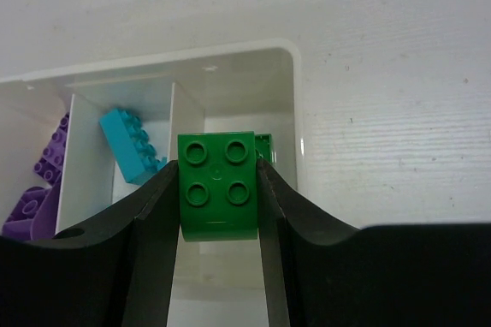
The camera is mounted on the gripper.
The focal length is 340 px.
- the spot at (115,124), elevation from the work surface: 3.8 centimetres
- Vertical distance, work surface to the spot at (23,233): 5.1 centimetres
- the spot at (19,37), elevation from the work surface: 0.0 centimetres
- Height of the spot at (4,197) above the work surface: 4.4 centimetres
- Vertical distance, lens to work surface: 27.1 centimetres
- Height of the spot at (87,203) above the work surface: 4.0 centimetres
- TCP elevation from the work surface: 12.9 centimetres
